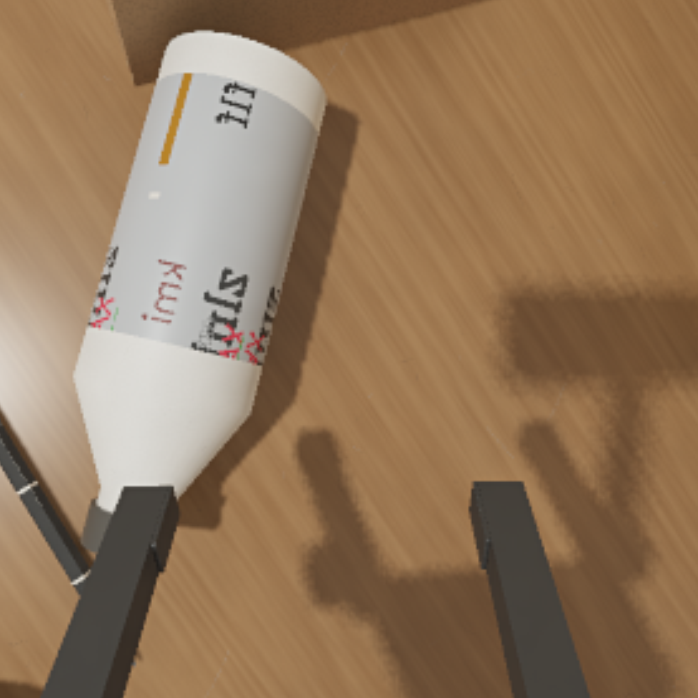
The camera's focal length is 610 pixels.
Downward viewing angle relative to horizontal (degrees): 77°
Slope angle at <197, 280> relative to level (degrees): 4°
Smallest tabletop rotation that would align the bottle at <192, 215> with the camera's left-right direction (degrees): 77°
